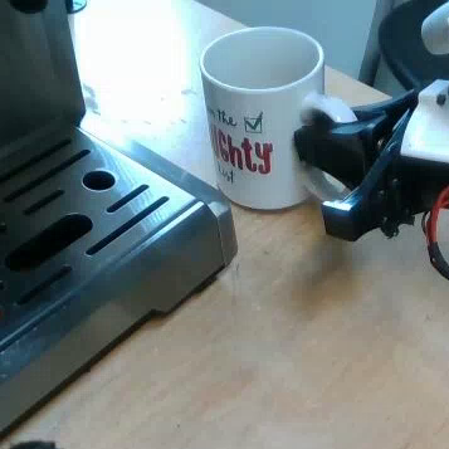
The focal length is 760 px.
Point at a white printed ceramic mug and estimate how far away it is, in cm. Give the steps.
Position in the image: (262, 72)
Edges: (268, 27), (293, 204)
Size in the image = √((293 − 268)² + (204 − 27)²) = 179 px
True size ≈ 11.9 cm
Depth = focal length × true size / size in the image = 760 × 11.9 / 179 = 50.5 cm
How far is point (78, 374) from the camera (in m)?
0.428
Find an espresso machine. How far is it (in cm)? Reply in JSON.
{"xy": [29, 239], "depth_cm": 41.2}
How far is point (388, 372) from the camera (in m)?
0.461
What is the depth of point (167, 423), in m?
0.415
